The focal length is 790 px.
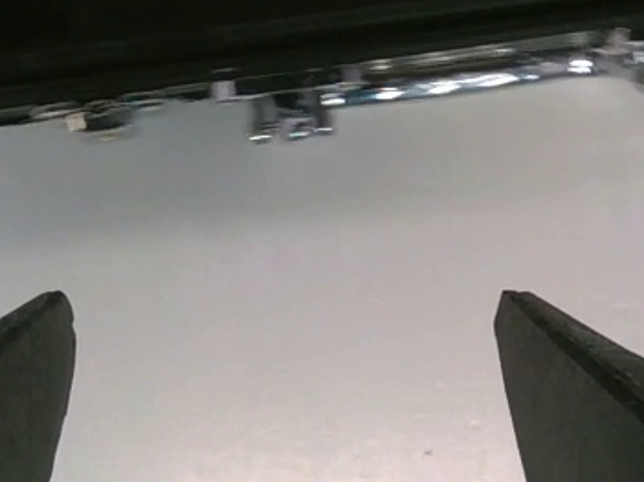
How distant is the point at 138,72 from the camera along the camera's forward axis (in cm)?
17.7

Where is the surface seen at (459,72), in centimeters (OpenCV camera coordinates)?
(3.6, -4.4, 20.6)

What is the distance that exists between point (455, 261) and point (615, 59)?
0.239ft

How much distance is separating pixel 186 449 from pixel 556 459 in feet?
0.438

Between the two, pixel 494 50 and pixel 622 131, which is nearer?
pixel 494 50

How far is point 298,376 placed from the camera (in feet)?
0.749

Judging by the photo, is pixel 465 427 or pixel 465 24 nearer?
pixel 465 24

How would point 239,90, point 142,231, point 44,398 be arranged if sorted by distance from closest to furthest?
point 44,398 → point 239,90 → point 142,231

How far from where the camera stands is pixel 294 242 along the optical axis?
0.224 m

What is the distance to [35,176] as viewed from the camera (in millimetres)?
215

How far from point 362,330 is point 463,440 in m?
0.045

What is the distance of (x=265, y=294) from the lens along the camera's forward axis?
225mm

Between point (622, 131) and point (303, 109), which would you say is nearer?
point (303, 109)

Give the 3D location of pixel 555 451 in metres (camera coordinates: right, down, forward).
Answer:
(0.035, 0.032, 0.120)

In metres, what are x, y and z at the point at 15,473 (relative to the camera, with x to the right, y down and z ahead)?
(-0.046, 0.035, 0.117)

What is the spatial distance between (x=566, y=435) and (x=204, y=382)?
130mm

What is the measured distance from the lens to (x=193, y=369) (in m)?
0.225

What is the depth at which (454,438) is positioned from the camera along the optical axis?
0.770 feet

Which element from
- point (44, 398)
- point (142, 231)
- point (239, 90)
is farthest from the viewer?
point (142, 231)

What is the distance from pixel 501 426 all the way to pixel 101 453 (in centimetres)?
11.7

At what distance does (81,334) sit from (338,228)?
3.10 inches

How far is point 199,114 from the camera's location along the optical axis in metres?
0.218

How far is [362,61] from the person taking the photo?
0.592ft
